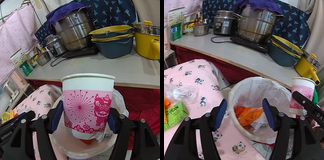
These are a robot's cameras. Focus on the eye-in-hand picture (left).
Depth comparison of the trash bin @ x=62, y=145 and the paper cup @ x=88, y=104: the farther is the trash bin.
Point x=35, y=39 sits 1038 millimeters from the camera.
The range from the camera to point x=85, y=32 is 408 millimeters.
